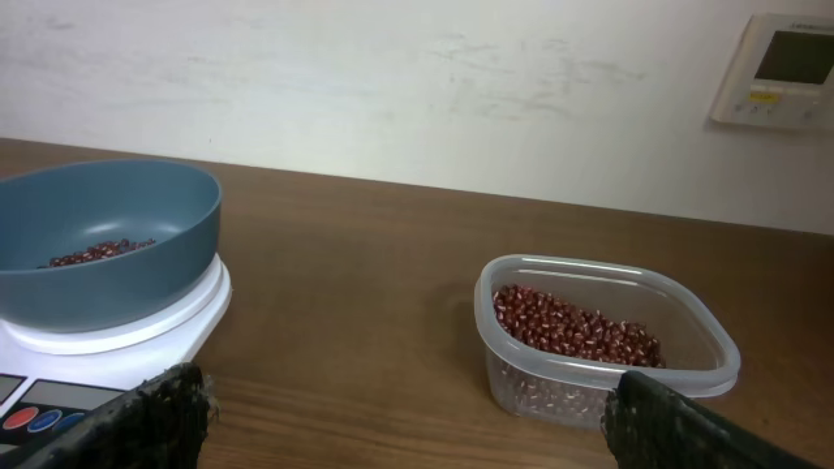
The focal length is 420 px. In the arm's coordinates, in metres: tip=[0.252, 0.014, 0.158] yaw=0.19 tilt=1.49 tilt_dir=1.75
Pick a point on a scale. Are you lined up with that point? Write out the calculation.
Scale: pixel (65, 370)
Where the gripper would land, going straight down: below the image
Offset right in the image ≈ -0.212 m
Offset up in the image ≈ 0.125 m
Image right, in the arm's axes = (cos(yaw), sin(yaw)) = (cos(0.19), sin(0.19)) = (0.982, 0.189)
Image up, in the arm's axes = (-sin(yaw), cos(yaw)) = (-0.189, 0.982)
Move = offset right × image right + offset up × image up = -0.212 × (0.982, 0.189) + 0.125 × (-0.189, 0.982) = (-0.232, 0.083) m
Target = tip + move = (0.252, 0.014) + (-0.232, 0.083) = (0.020, 0.097) m
Length of the move = √((-0.232)² + 0.083²) = 0.246 m
Lined up (within 0.02 m)? 0.246 ≥ 0.02, so no
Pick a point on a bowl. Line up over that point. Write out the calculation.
Bowl: pixel (76, 206)
Where the gripper would land, going straight down: below the image
Offset right in the image ≈ -0.275 m
Offset up in the image ≈ 0.248 m
Image right, in the arm's axes = (cos(yaw), sin(yaw)) = (cos(0.19), sin(0.19)) = (0.982, 0.189)
Image up, in the arm's axes = (-sin(yaw), cos(yaw)) = (-0.189, 0.982)
Move = offset right × image right + offset up × image up = -0.275 × (0.982, 0.189) + 0.248 × (-0.189, 0.982) = (-0.317, 0.192) m
Target = tip + move = (0.252, 0.014) + (-0.317, 0.192) = (-0.065, 0.206) m
Length of the move = √((-0.317)² + 0.192²) = 0.371 m
Already lined up (within 0.02 m)? 0.371 ≥ 0.02, so no
